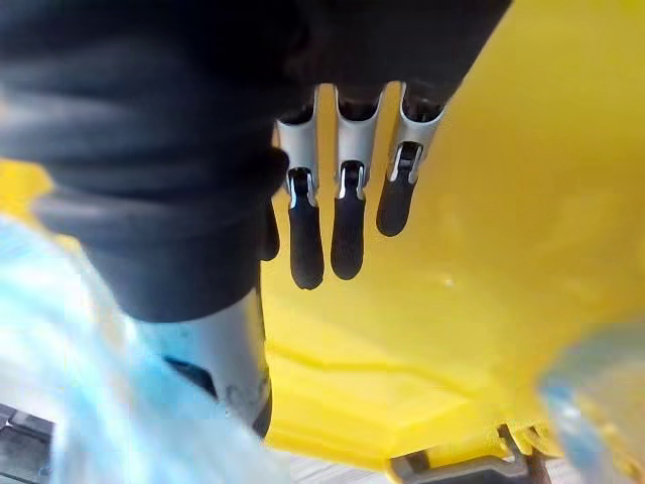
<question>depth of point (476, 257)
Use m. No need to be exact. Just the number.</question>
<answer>0.18</answer>
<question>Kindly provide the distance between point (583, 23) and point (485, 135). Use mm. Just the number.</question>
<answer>49</answer>
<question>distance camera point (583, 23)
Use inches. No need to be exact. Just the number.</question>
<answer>4</answer>
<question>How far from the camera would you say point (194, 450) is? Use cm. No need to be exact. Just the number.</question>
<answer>7</answer>
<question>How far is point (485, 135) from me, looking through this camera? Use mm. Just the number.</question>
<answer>142</answer>
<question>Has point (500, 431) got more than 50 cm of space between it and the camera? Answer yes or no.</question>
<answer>No</answer>
